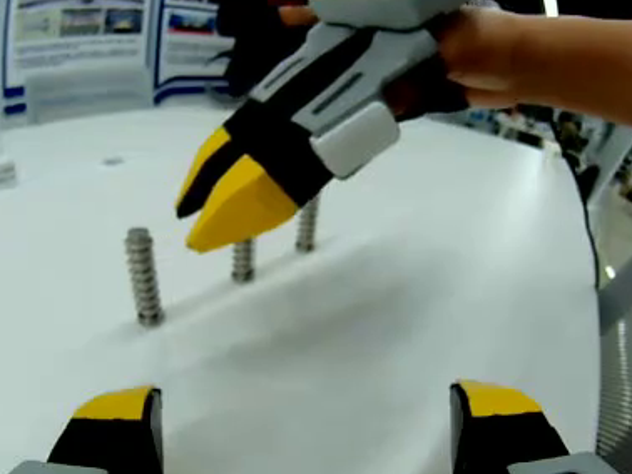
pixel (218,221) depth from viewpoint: 14.1 cm
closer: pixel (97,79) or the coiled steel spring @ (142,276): the coiled steel spring @ (142,276)
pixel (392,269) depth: 28.2 cm
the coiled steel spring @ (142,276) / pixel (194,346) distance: 4.7 cm
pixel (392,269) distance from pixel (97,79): 106.9 cm
